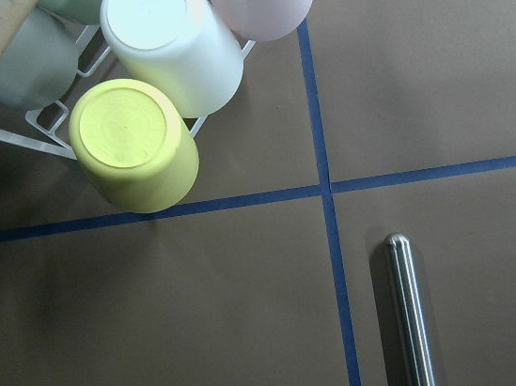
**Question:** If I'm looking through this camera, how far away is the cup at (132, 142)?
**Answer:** roughly 23.1 centimeters

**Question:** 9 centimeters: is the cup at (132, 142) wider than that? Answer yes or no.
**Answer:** no

